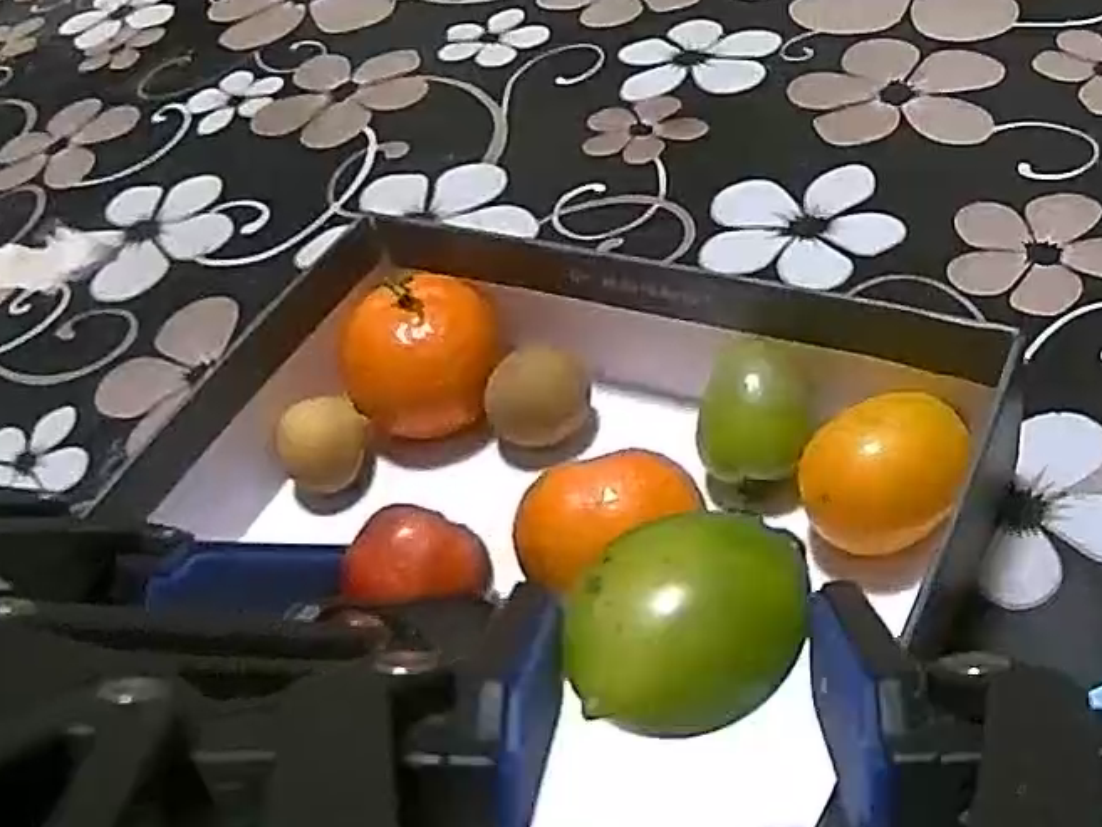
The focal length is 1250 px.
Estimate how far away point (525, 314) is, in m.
0.314
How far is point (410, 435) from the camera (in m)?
0.304
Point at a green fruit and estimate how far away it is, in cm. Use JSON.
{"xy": [691, 619], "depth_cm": 13.8}
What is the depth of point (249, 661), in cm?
15.5
